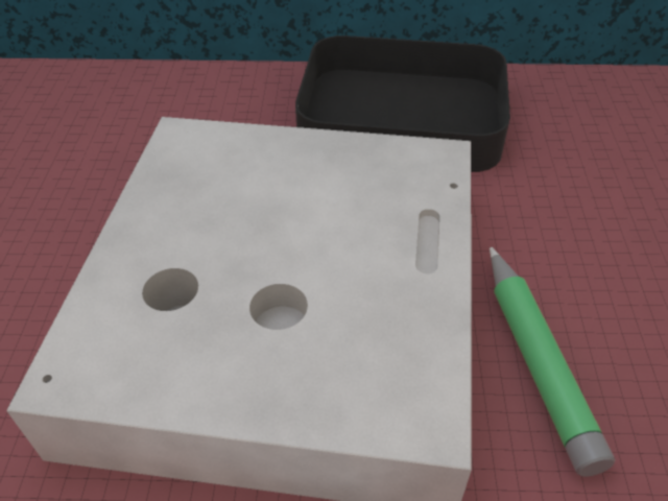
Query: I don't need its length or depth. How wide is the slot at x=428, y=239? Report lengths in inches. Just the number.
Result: 0.4
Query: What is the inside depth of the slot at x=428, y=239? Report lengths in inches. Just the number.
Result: 0.2
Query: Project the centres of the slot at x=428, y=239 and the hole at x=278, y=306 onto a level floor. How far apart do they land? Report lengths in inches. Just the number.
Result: 3.3
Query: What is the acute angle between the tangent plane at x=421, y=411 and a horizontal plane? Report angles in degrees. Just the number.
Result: 0
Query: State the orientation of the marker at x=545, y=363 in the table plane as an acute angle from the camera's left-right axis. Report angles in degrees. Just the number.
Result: 79
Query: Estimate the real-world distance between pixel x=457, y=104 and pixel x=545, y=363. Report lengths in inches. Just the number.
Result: 9.4
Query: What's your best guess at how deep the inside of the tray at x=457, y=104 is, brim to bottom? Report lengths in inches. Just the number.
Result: 1.1
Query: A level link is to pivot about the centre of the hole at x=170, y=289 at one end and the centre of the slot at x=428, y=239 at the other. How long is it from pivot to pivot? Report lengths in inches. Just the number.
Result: 5.1
